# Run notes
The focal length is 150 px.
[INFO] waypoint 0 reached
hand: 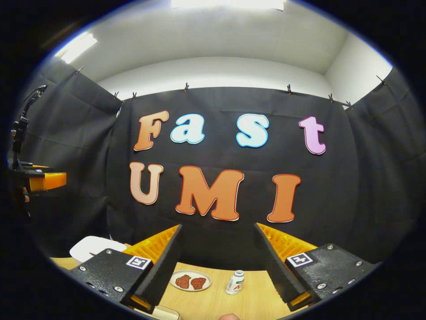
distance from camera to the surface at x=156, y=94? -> 104.6 centimetres
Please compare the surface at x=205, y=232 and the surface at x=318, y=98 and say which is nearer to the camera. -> The surface at x=205, y=232
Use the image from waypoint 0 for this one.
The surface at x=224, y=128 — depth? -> 83.0 centimetres
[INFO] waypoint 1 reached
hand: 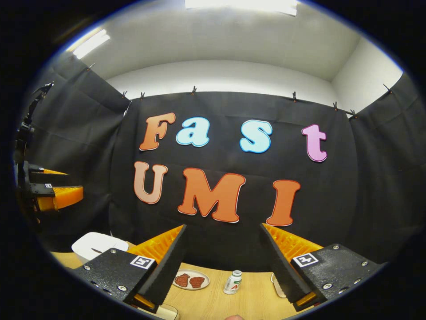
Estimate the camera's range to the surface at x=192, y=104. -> 98.7 centimetres
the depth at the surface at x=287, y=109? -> 87.0 centimetres
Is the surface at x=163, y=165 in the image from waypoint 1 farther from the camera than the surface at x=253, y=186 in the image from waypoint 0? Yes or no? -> Yes
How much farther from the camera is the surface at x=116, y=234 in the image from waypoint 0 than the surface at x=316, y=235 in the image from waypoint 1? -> 22.3 centimetres
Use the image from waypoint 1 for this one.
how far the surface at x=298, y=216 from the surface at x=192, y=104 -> 109.0 centimetres
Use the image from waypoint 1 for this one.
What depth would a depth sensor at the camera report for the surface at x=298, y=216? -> 62.4 centimetres
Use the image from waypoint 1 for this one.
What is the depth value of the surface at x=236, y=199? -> 71.9 centimetres
